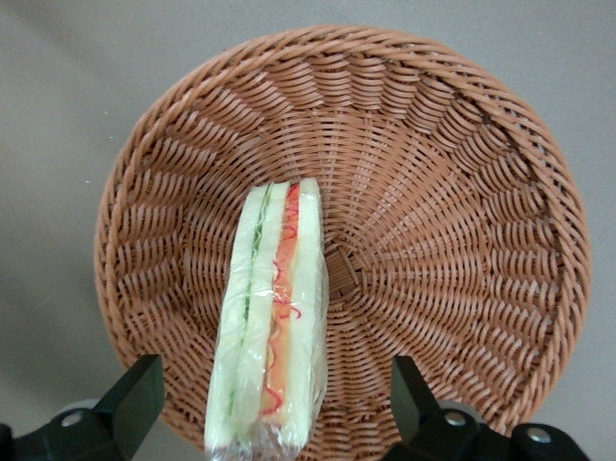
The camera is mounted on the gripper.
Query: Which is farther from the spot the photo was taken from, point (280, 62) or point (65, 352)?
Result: point (65, 352)
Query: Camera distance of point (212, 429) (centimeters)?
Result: 17.4
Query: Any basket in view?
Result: yep
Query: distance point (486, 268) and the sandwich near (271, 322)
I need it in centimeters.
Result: 15.8
